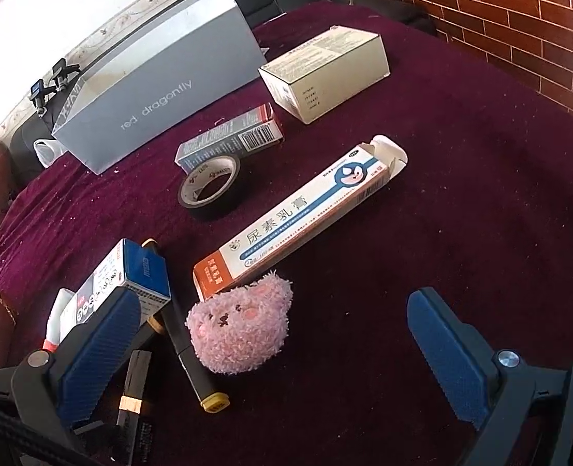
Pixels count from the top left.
The camera's distance to the surface at x=75, y=213 comes out to 35.7 centimeters.
Measured from the camera, the surface at x=396, y=456 is 10.2 centimeters away.
Measured in 3D, the distance from the surface at x=356, y=43 to the surface at x=225, y=95 is 18.5 centimeters.
Measured from the camera, the closer of the surface at x=65, y=240 and the surface at x=456, y=329 is the surface at x=456, y=329.
From where the picture was taken, the surface at x=225, y=95 is about 35.8 centimeters away.
A string stretched from the surface at x=396, y=456 to the surface at x=343, y=34 would measure 31.6 centimeters.
